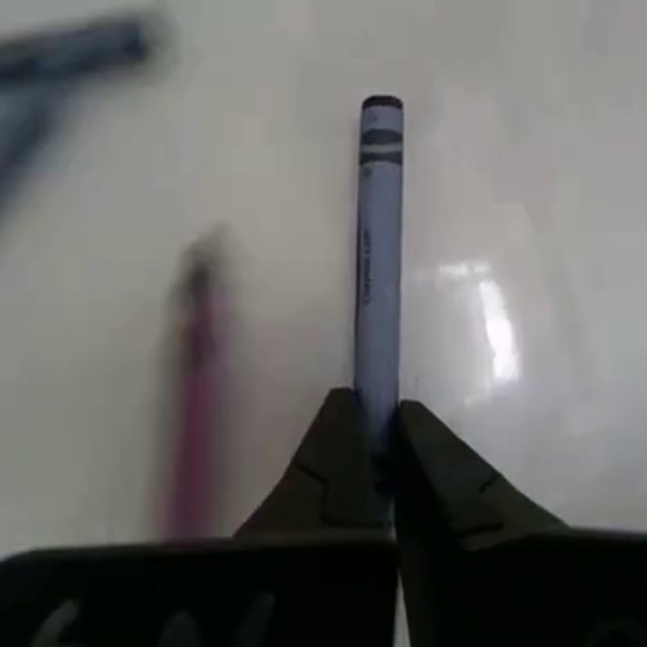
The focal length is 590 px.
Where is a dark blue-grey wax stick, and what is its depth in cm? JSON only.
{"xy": [381, 120], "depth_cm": 10.5}
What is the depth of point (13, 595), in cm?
3.6
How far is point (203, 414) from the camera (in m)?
0.107
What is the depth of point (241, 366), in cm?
10.9
